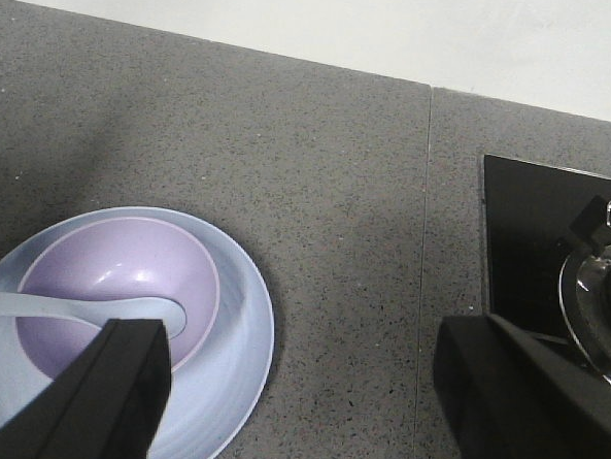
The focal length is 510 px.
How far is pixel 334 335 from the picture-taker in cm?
41.5

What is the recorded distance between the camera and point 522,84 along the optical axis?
598 mm

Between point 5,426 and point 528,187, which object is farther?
point 528,187

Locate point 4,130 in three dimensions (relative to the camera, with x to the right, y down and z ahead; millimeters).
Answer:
(-297, -98, 503)

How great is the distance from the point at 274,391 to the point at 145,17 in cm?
47.7

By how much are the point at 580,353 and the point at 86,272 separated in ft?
1.310

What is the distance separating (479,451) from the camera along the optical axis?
3.51 inches

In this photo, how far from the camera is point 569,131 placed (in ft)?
1.962

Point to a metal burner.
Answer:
[601,296]

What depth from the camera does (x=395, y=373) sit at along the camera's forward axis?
0.402m

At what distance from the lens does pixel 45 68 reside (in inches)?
22.17

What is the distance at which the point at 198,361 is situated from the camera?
382 mm

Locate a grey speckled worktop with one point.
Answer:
(343, 215)

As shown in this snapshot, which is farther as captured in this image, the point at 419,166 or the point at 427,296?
the point at 419,166

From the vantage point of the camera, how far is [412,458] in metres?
0.367

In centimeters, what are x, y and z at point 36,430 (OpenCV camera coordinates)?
(-3.9, 2.9, 7.5)

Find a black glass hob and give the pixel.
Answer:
(535, 244)

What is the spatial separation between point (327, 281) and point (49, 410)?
370mm

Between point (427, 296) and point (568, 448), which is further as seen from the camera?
point (427, 296)

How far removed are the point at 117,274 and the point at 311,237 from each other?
6.67 inches
